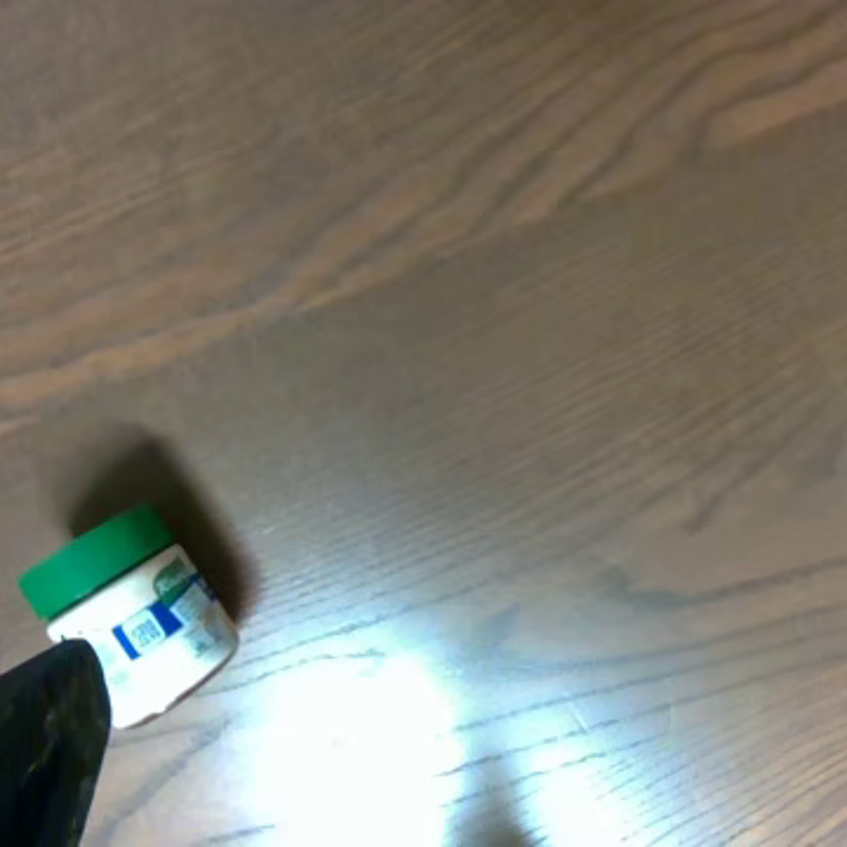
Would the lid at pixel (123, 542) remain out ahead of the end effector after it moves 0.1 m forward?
yes

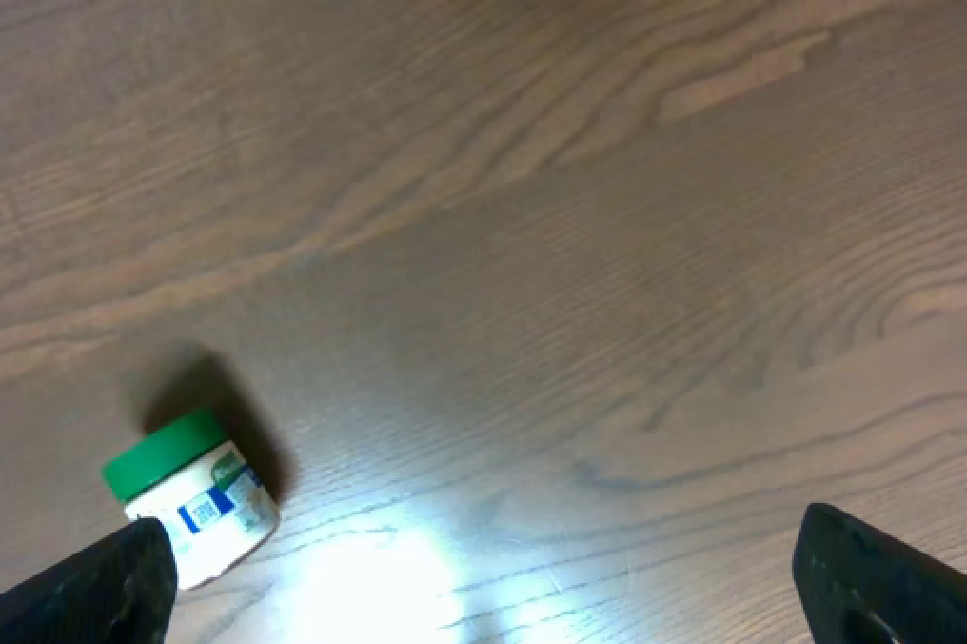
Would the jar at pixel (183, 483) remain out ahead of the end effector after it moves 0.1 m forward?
yes

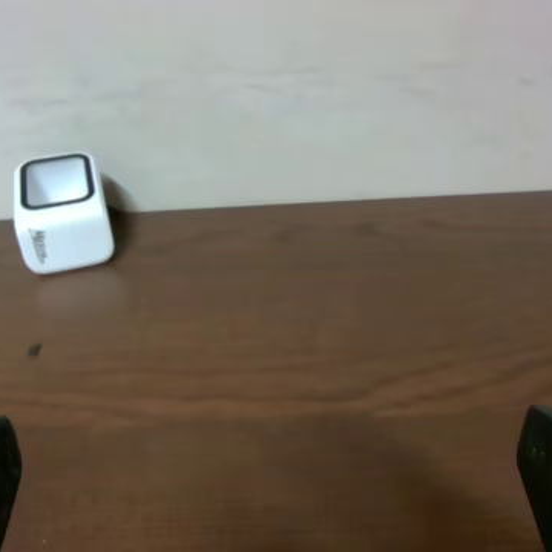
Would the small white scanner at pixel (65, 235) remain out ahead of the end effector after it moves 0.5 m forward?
no

